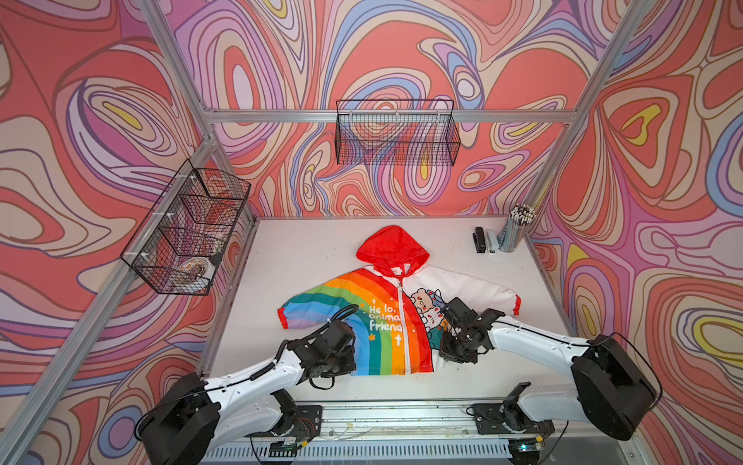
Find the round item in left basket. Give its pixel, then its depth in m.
(196, 271), 0.720 m
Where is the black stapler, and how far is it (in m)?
(478, 236), 1.114 m
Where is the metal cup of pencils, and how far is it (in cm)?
(510, 234), 104.7 cm
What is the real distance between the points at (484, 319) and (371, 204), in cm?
71.6
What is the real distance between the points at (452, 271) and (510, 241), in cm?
25.2
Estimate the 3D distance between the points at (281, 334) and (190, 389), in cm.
48.3
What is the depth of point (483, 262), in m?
1.086
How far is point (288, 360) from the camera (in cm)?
56.9
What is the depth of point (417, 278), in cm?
102.1
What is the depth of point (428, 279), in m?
1.024
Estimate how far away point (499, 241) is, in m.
1.093
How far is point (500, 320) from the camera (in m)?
0.616
